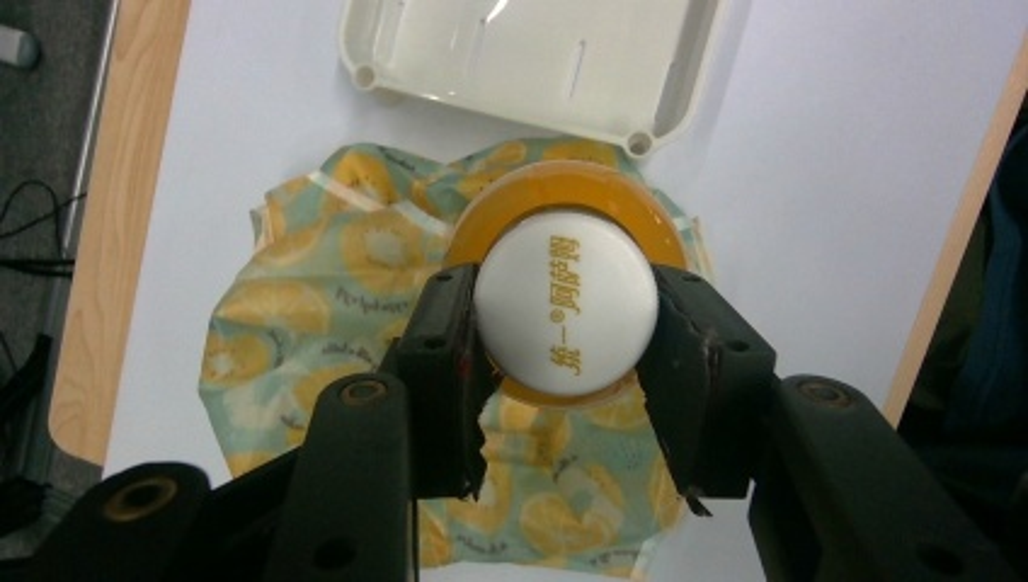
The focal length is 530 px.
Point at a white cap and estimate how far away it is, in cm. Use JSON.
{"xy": [566, 287], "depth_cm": 9.0}
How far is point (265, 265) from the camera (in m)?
0.258
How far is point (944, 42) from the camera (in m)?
0.284
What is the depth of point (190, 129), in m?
0.365
